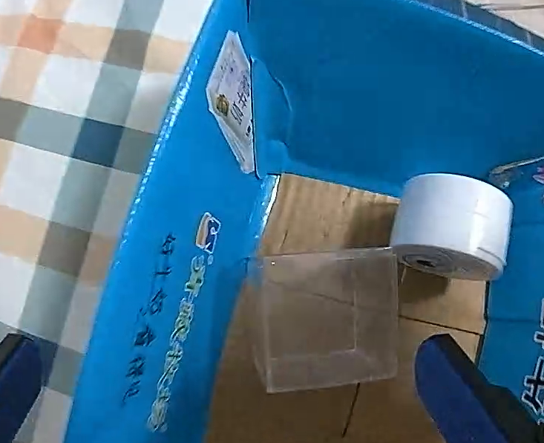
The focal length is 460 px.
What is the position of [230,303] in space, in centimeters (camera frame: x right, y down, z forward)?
(-2.3, 4.6, 25.3)

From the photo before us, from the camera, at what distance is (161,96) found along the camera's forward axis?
288 millimetres

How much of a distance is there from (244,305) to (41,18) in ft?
0.849

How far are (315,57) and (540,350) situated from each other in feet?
0.689

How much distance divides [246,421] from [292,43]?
20.7 cm

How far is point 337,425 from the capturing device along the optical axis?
25.1 cm

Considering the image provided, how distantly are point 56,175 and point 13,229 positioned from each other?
45mm

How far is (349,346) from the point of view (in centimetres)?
20.4

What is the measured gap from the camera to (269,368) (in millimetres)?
197

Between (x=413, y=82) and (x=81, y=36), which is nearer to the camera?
(x=413, y=82)

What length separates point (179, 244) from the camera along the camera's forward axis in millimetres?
187

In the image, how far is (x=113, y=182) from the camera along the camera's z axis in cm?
27.2

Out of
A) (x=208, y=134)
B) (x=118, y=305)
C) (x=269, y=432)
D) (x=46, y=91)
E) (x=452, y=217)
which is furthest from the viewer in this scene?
(x=46, y=91)

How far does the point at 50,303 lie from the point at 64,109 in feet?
0.424

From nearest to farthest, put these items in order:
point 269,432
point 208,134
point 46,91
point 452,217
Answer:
1. point 208,134
2. point 452,217
3. point 269,432
4. point 46,91

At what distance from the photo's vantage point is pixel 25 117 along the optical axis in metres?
0.274

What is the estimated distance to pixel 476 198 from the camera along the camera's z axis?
0.214 meters

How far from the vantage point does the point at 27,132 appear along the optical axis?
27.2cm

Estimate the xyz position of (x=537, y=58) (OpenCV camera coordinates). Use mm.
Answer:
(137, -80, 192)

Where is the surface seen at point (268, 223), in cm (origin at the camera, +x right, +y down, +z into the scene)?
(-0.2, 0.1, 26.7)

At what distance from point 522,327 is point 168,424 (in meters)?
0.211

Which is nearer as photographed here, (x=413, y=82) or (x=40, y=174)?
(x=413, y=82)

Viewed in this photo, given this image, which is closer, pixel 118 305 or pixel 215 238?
pixel 118 305
